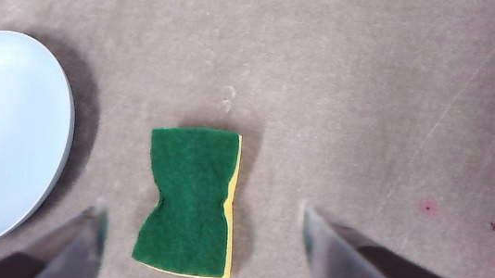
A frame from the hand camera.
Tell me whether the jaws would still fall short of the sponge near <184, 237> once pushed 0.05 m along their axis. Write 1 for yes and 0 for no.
1

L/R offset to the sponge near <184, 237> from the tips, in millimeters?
13 mm left

